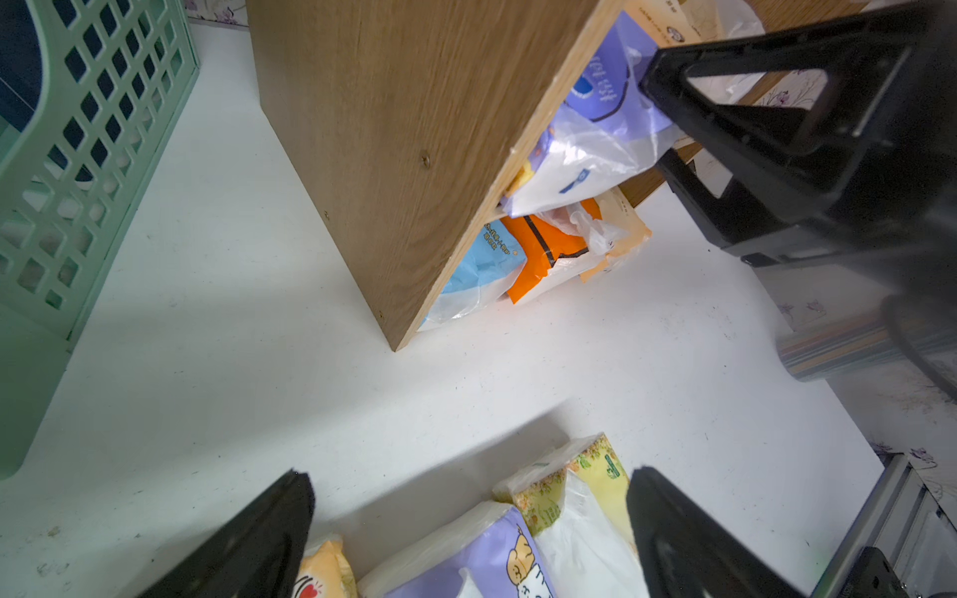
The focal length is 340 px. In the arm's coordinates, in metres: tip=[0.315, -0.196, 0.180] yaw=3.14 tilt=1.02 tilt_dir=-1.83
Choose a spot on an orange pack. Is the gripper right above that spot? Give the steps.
Orange pack: pixel (556, 250)
Going straight down, the gripper lands at: (379, 489)
Gap right in the picture ~ 0.105 m
Gap up in the picture ~ 0.157 m
Picture right, in the arm's axes = (cos(yaw), sin(yaw)) = (cos(3.14), sin(3.14)) = (-1.000, 0.002)
Picture up, in the arm's axes = (-sin(yaw), cos(yaw)) = (-0.002, -1.000)
Move = gap right * picture right + gap up * picture up = 0.105 * (-1.000, 0.002) + 0.157 * (-0.002, -1.000) = (-0.105, -0.157) m
New position = tip + move = (0.315, -0.196) + (-0.105, -0.157) = (0.210, -0.353) m
Distance to move = sqrt((-0.105)**2 + (-0.157)**2) = 0.189 m
Lined up (within 0.02 m)? 0.189 >= 0.02, so no
